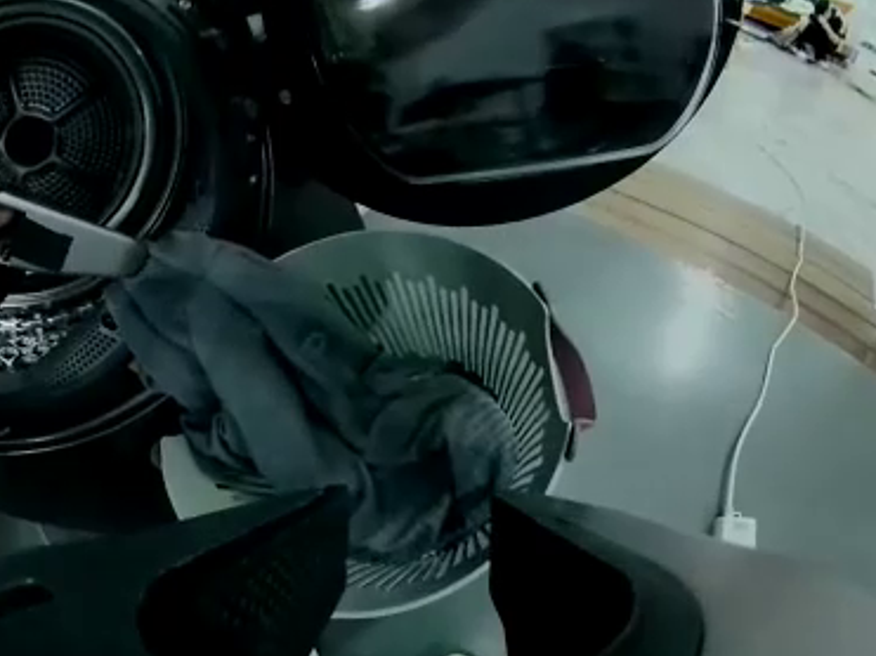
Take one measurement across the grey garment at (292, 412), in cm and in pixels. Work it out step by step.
Actual size ≈ 20.0 cm
Endpoints: (248, 486), (349, 321)
Apparent size = √((349 - 248)² + (486 - 321)²) = 193 px
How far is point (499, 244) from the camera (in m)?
0.713
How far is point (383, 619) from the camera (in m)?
0.388
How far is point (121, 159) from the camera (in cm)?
53.1
